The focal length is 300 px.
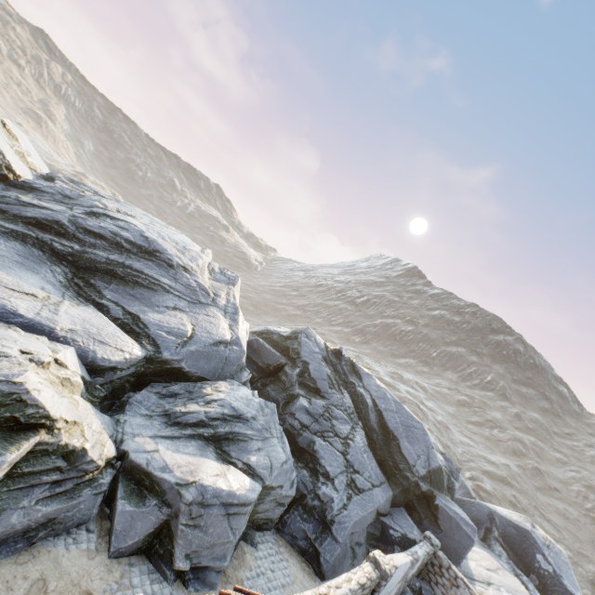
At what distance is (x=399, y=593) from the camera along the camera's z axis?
1234cm

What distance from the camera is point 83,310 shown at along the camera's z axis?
10.8m

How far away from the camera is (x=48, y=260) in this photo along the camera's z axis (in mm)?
12180

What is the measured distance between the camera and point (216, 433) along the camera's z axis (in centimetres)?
1112

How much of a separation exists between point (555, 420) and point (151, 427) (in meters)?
92.7

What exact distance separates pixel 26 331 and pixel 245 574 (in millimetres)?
10154

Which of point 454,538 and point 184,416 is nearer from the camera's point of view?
point 184,416

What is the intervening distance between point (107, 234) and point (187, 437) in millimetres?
10310

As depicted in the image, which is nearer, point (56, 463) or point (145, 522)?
point (56, 463)

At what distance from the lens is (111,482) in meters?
8.79

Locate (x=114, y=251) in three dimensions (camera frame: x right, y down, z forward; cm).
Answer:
(-882, -222, 1436)

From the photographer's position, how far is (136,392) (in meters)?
11.8

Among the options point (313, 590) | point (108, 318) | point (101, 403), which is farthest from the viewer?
point (108, 318)

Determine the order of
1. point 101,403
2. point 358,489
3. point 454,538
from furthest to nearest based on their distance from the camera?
point 454,538
point 358,489
point 101,403

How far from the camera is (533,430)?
203ft

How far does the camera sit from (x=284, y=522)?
12.5m

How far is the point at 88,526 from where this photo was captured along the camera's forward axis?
7926mm

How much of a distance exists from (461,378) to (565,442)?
72.8ft

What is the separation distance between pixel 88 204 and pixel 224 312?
30.8ft

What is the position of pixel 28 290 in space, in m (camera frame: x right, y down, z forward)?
(-8.88, -0.23, 9.82)

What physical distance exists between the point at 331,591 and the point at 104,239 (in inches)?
622

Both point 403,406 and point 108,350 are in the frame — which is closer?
point 108,350

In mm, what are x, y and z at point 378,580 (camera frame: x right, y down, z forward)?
(2418, 8415, 8844)
